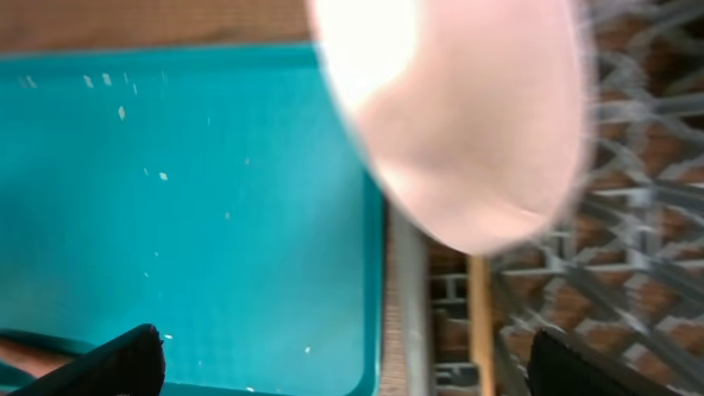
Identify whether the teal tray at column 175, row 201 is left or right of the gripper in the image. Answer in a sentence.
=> Measured against the claw, the teal tray lies left.
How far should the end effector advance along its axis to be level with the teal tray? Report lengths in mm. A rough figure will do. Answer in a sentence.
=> The gripper's remaining advance to be level with the teal tray is 219 mm.
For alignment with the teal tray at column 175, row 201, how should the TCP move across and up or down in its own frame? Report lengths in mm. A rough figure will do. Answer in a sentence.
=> The alignment correction needed for the teal tray at column 175, row 201 in the gripper frame is 142 mm to the left and 59 mm down.
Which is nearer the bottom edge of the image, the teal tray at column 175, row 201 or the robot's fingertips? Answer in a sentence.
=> The robot's fingertips are closer to the bottom edge than the teal tray at column 175, row 201.
